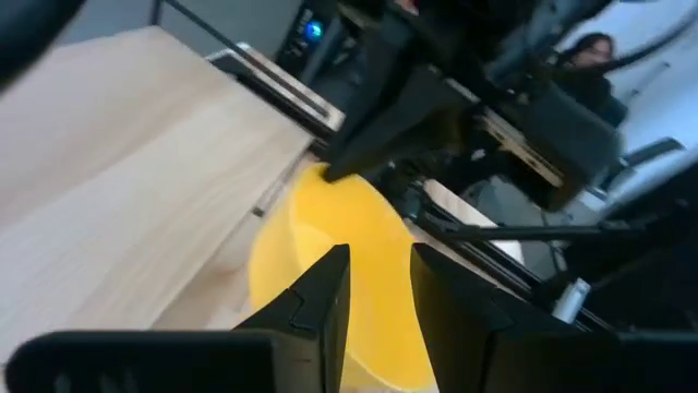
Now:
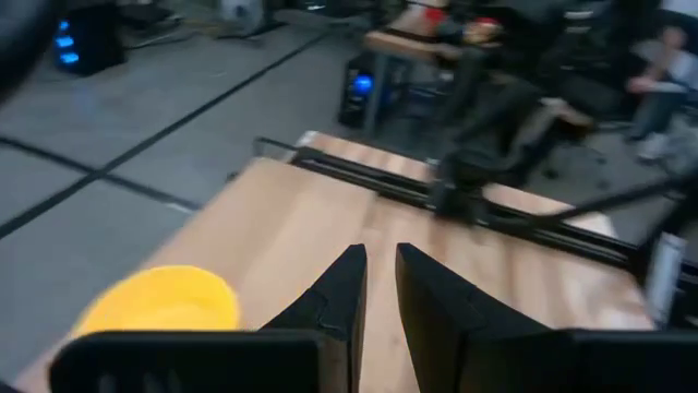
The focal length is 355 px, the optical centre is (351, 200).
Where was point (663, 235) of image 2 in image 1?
[578, 280]
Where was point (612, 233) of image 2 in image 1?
[521, 260]
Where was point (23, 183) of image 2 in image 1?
out of view
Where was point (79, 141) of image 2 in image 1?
out of view
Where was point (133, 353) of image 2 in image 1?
on the gripper
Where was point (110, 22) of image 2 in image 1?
out of view
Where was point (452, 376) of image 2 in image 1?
on the gripper
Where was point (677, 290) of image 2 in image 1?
hidden
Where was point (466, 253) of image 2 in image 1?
hidden
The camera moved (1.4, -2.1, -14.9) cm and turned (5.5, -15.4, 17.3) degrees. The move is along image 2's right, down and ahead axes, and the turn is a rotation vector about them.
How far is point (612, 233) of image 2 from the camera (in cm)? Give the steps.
In image 1: (521, 260)
Lens distortion: small
Corrected for the turn = (521, 260) rotated by (-5.5, 15.4, -17.3) degrees = (682, 229)
Parallax in x = 682 - 612 = 70 px
Pixels from centre = 682 - 351 = 331 px
Depth = (focal length * move right - pixels from centre * move ahead) / parallax = (355 * 1.4 - 331 * (-14.9)) / 70 = (497 - (-4931.9)) / 70 = 5428.9 / 70 = 77.6 cm
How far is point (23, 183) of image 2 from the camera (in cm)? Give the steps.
In image 1: out of view, so can't triangulate
Depth by eye ≈ 177.5 cm
